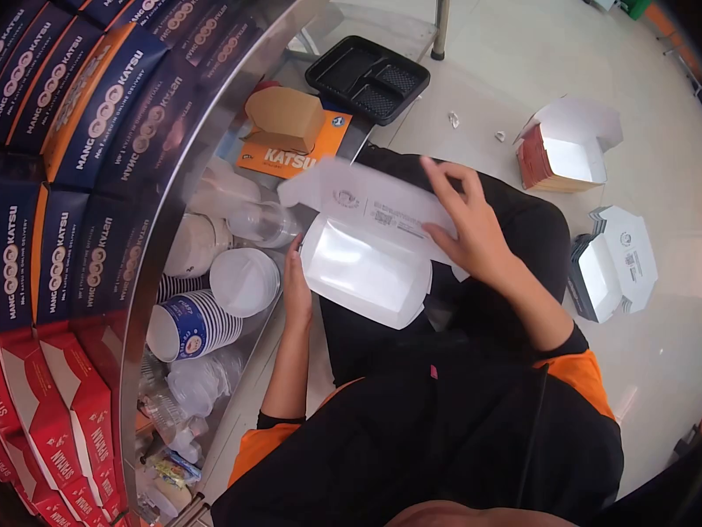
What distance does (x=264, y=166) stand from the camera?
53.0 cm

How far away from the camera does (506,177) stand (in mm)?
573

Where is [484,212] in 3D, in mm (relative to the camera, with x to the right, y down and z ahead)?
(137, -52, 250)

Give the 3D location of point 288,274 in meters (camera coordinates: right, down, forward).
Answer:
(-0.097, 0.017, 0.409)

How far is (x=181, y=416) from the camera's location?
49.8 centimetres

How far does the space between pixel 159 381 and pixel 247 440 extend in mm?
427

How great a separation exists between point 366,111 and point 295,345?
44.2cm

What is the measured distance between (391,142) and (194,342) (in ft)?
2.03

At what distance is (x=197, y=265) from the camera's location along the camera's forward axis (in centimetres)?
44.8

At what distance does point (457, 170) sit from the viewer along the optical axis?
0.808 ft

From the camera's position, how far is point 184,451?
57.9cm

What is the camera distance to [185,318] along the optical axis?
39.6 centimetres

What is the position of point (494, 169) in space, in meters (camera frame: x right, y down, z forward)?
(0.359, -0.236, 0.582)

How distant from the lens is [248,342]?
2.129ft

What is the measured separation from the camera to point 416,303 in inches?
16.65
